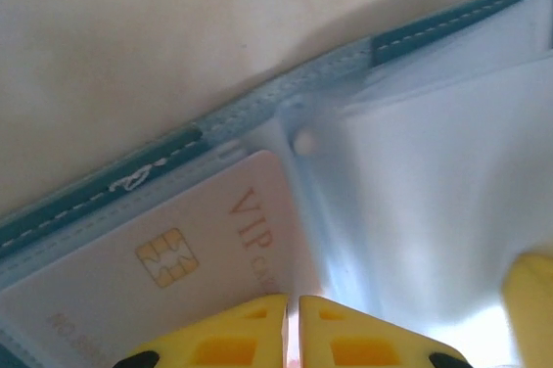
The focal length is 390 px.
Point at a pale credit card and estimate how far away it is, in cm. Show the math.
Position in the image: (161, 272)
Endpoints: (31, 352), (294, 210)
Size in the image = √((294 - 31)² + (352 - 210)²) = 299 px
Real size ≈ 5.7 cm
Depth = focal length · real size / size in the image = 390 · 5.7 / 299 = 7.4 cm
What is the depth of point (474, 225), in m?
0.105
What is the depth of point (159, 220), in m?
0.071
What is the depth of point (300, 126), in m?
0.078
